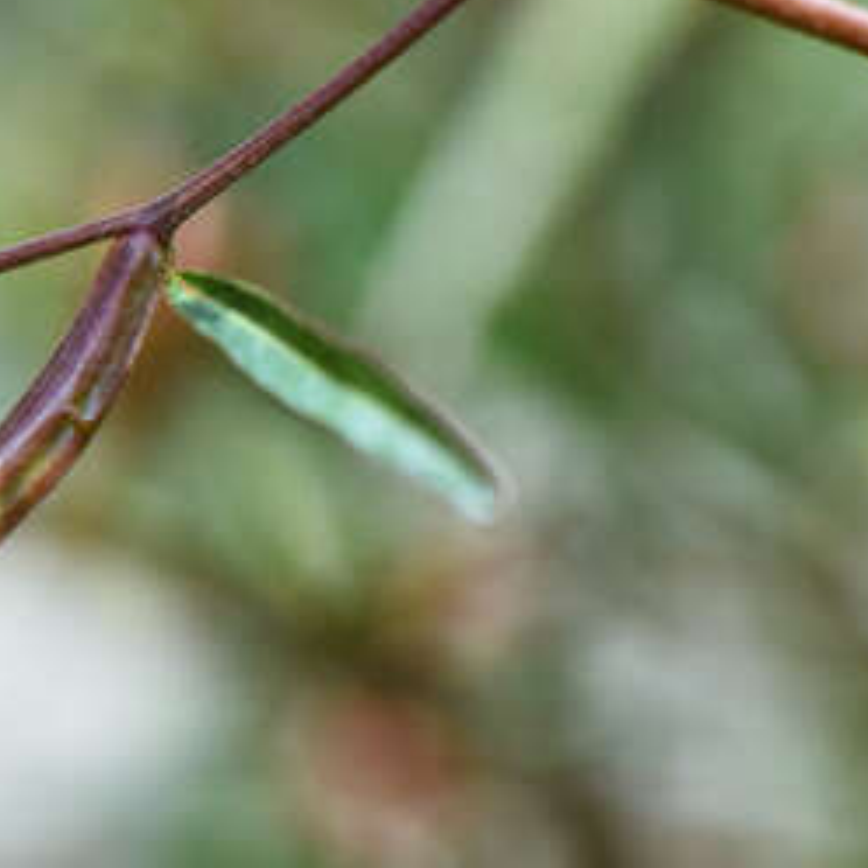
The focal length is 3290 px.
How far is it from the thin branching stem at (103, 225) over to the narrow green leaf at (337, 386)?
10 mm
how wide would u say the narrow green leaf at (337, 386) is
3 mm
